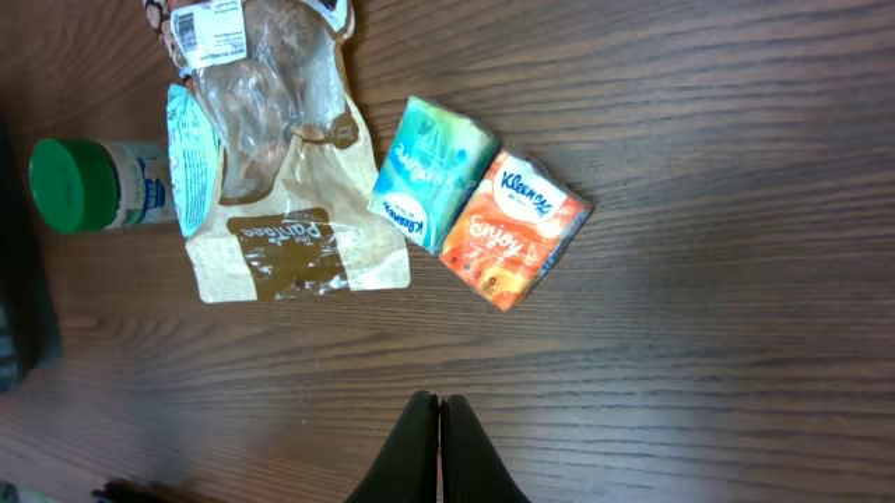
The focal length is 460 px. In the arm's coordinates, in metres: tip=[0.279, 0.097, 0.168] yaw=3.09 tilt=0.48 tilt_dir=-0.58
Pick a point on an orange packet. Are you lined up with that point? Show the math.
Orange packet: pixel (523, 215)
Going straight down, the gripper lands at: (574, 256)
Offset right in the image ~ -0.022 m
Offset up in the image ~ 0.025 m
Image right, in the arm's axes = (cos(yaw), sin(yaw)) = (cos(3.09), sin(3.09)) = (-0.999, 0.052)
Image up, in the arm's axes = (-sin(yaw), cos(yaw)) = (-0.052, -0.999)
Move = offset right * image right + offset up * image up = -0.022 * (-0.999, 0.052) + 0.025 * (-0.052, -0.999) = (0.021, -0.026) m
Goal = tip + move = (0.279, 0.097) + (0.021, -0.026) = (0.300, 0.071) m
Distance to move = sqrt(0.021**2 + (-0.026)**2) = 0.033 m
Lined up (within 0.02 m)? 0.033 >= 0.02, so no
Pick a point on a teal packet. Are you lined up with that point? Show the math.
Teal packet: pixel (442, 151)
Going straight down, the gripper lands at: (574, 256)
Offset right in the image ~ -0.068 m
Offset up in the image ~ 0.058 m
Image right, in the arm's axes = (cos(yaw), sin(yaw)) = (cos(3.09), sin(3.09)) = (-0.999, 0.052)
Image up, in the arm's axes = (-sin(yaw), cos(yaw)) = (-0.052, -0.999)
Move = offset right * image right + offset up * image up = -0.068 * (-0.999, 0.052) + 0.058 * (-0.052, -0.999) = (0.065, -0.061) m
Goal = tip + move = (0.279, 0.097) + (0.065, -0.061) = (0.344, 0.036) m
Distance to move = sqrt(0.065**2 + (-0.061)**2) = 0.089 m
Lined up (within 0.02 m)? 0.089 >= 0.02, so no
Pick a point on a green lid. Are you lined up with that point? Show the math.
Green lid: pixel (73, 168)
Going straight down, the gripper lands at: (574, 256)
Offset right in the image ~ -0.318 m
Offset up in the image ~ 0.047 m
Image right, in the arm's axes = (cos(yaw), sin(yaw)) = (cos(3.09), sin(3.09)) = (-0.999, 0.052)
Image up, in the arm's axes = (-sin(yaw), cos(yaw)) = (-0.052, -0.999)
Move = offset right * image right + offset up * image up = -0.318 * (-0.999, 0.052) + 0.047 * (-0.052, -0.999) = (0.315, -0.063) m
Goal = tip + move = (0.279, 0.097) + (0.315, -0.063) = (0.594, 0.034) m
Distance to move = sqrt(0.315**2 + (-0.063)**2) = 0.321 m
Lined up (within 0.02 m)? 0.321 >= 0.02, so no
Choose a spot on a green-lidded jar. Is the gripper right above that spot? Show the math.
Green-lidded jar: pixel (101, 180)
Going straight down, the gripper lands at: (574, 256)
Offset right in the image ~ -0.309 m
Offset up in the image ~ 0.038 m
Image right, in the arm's axes = (cos(yaw), sin(yaw)) = (cos(3.09), sin(3.09)) = (-0.999, 0.052)
Image up, in the arm's axes = (-sin(yaw), cos(yaw)) = (-0.052, -0.999)
Move = offset right * image right + offset up * image up = -0.309 * (-0.999, 0.052) + 0.038 * (-0.052, -0.999) = (0.307, -0.054) m
Goal = tip + move = (0.279, 0.097) + (0.307, -0.054) = (0.586, 0.043) m
Distance to move = sqrt(0.307**2 + (-0.054)**2) = 0.312 m
Lined up (within 0.02 m)? 0.312 >= 0.02, so no
